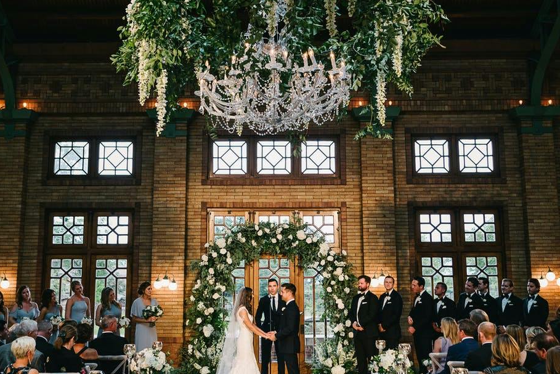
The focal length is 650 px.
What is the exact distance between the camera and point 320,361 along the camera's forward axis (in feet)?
36.8

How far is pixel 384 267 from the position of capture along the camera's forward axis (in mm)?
12039

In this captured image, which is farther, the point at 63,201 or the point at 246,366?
the point at 63,201

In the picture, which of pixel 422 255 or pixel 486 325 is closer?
pixel 486 325

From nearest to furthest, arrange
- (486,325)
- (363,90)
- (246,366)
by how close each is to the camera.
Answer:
(486,325) → (246,366) → (363,90)

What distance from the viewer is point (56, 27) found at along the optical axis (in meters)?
13.0

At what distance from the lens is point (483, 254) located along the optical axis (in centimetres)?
1246

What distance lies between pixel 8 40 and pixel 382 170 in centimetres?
760

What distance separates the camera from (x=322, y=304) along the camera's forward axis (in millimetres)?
12082

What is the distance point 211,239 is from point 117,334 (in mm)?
5056

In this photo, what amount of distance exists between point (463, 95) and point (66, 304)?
8300mm

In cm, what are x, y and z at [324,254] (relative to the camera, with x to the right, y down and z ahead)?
(79, 117, 1147)

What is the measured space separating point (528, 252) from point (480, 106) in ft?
9.55

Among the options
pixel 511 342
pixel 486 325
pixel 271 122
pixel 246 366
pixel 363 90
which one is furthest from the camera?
pixel 363 90

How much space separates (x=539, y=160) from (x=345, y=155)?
362 centimetres

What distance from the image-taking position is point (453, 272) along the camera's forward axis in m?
12.4

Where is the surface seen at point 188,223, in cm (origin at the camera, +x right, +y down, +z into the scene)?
(-174, 70, 1239)

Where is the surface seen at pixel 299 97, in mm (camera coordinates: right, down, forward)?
(205, -970, 7035)

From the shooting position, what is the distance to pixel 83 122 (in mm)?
12797

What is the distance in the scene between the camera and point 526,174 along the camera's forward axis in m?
12.3

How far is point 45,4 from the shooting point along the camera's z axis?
12.5m

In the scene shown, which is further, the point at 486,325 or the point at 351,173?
the point at 351,173

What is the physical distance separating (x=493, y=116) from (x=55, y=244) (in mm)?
8830
